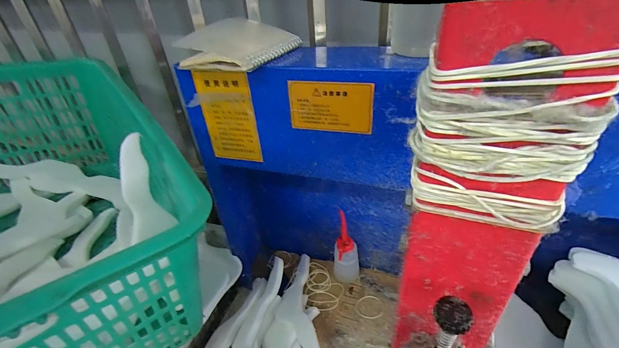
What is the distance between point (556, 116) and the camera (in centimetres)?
10.2

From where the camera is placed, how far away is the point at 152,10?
498 millimetres

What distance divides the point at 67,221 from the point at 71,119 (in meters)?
0.258

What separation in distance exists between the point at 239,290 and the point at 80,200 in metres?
0.352

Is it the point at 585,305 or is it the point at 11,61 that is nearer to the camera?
the point at 585,305

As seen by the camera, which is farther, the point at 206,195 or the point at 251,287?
the point at 251,287

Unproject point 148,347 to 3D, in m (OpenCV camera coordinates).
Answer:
(-0.189, 0.204, 0.346)

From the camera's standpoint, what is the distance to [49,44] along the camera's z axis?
636mm

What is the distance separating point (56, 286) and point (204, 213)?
0.114m

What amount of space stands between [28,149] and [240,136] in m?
0.530

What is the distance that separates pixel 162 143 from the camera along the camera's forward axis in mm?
360

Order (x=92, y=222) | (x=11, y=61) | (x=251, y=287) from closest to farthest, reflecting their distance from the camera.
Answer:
(x=92, y=222) → (x=251, y=287) → (x=11, y=61)

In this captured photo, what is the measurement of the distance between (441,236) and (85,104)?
733mm

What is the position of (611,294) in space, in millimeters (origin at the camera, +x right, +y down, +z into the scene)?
(336, 134, 327)

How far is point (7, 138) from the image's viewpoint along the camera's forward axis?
572 mm

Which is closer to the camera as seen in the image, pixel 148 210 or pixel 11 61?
pixel 148 210

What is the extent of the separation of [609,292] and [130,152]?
1.840ft

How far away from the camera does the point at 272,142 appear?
393 millimetres

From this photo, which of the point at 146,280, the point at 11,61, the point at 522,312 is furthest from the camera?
the point at 11,61

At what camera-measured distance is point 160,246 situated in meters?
0.249

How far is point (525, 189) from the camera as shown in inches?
5.02

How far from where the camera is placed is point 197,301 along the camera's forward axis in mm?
371

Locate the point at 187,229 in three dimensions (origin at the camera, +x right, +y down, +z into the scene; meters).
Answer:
(-0.110, 0.050, 0.264)
